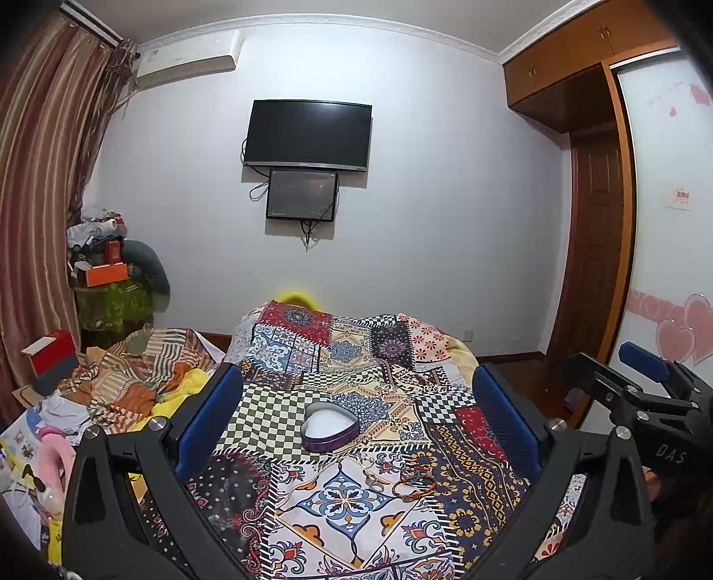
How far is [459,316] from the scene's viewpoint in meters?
1.853

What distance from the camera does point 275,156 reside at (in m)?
1.397

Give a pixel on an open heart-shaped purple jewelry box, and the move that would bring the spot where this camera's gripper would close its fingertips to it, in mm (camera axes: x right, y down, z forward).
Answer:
(330,428), offset (-45, 204, 291)

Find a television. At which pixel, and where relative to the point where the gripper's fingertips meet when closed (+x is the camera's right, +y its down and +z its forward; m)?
(307,134), offset (-0.287, -0.918, 1.262)

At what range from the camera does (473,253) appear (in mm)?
1752

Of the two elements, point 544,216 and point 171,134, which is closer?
point 171,134

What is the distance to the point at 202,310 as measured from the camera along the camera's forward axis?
5.262 ft

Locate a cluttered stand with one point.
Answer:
(112, 285)

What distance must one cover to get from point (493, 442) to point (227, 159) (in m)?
1.815

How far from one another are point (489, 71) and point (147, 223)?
2754 mm

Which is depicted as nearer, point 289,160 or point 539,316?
point 289,160

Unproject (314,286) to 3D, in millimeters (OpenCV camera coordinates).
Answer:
(-264, -8, 1671)

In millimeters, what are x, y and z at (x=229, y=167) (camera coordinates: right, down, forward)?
(-785, -737, 1434)

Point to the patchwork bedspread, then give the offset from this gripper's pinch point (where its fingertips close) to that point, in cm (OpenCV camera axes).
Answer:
(285,504), offset (-9.1, 24.1, 12.9)

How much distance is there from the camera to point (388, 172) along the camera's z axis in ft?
5.137

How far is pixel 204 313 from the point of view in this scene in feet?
5.283

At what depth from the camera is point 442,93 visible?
1473 millimetres

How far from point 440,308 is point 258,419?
158.1 centimetres

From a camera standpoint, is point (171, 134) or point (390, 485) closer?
point (390, 485)

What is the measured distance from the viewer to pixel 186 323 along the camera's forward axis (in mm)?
1607

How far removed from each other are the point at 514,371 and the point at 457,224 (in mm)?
1257
